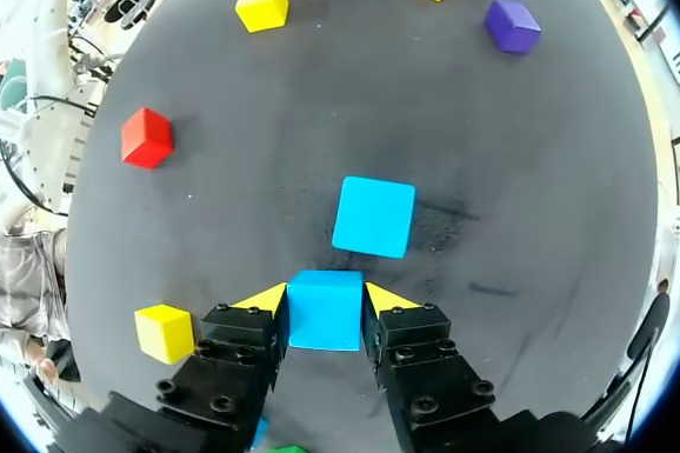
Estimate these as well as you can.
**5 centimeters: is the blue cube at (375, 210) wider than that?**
no

